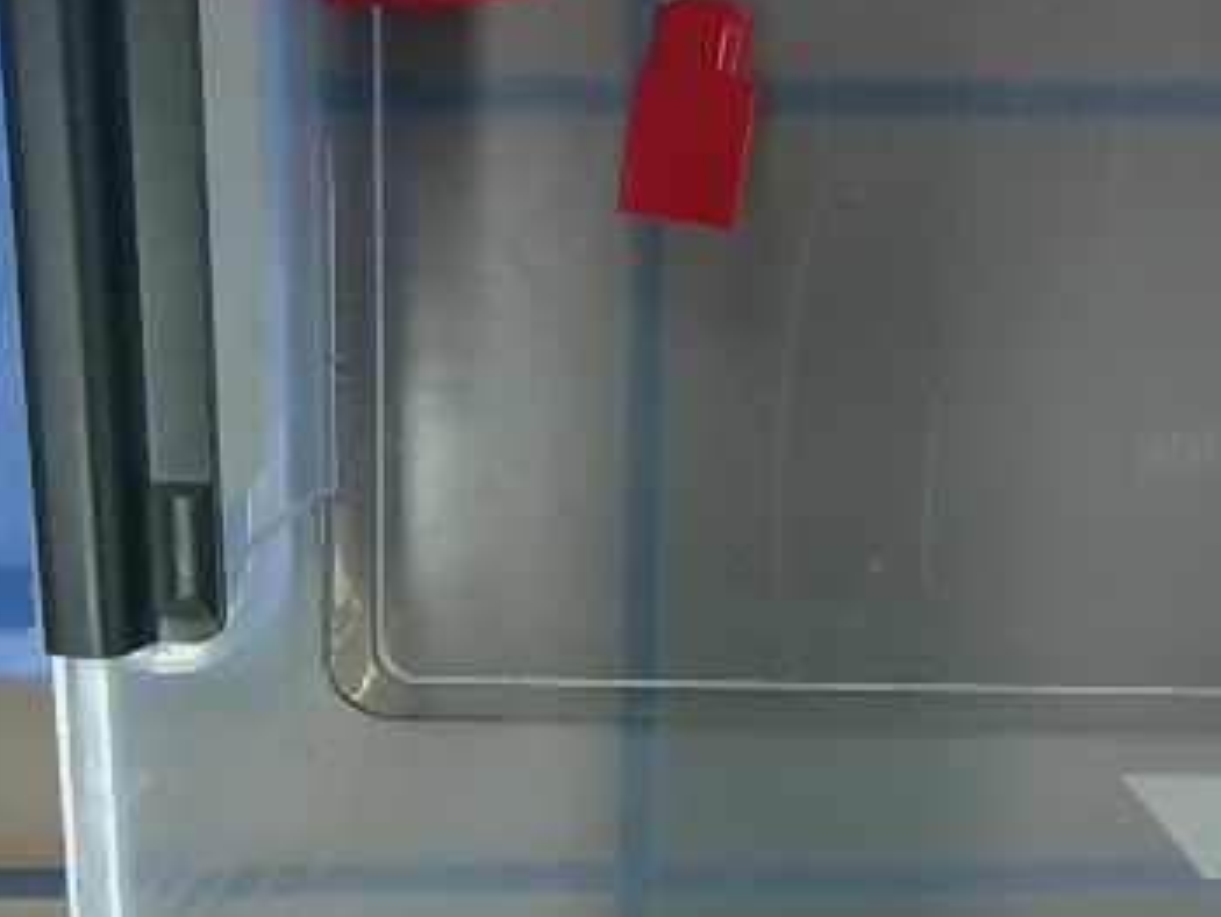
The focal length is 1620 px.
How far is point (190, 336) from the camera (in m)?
0.294
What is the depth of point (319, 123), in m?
0.441
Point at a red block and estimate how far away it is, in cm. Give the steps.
Pixel: (692, 123)
Edges: (632, 98), (752, 117)
Size in the image = sqrt((752 - 632)^2 + (117 - 98)^2) = 121 px
Real size: about 3.1 cm
Depth = focal length * real size / size in the image = 1620 * 3.1 / 121 = 41.5 cm
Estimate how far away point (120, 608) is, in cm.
29.9
